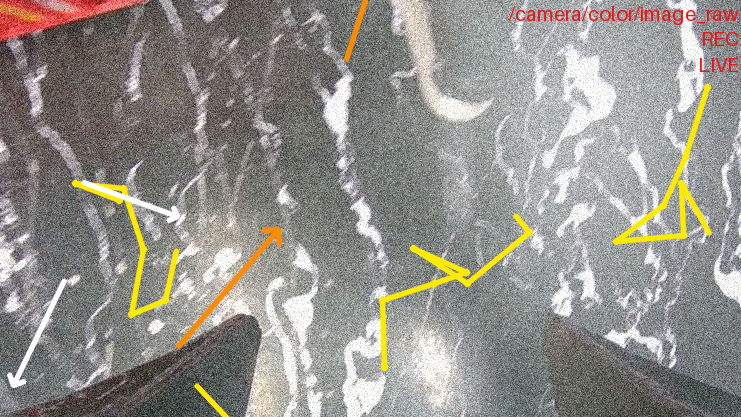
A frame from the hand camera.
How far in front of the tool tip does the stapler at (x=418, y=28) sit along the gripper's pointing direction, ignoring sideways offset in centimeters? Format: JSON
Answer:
{"estimate_cm": 14.8}
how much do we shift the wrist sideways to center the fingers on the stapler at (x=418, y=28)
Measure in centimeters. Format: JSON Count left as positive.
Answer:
{"left_cm": -0.7}
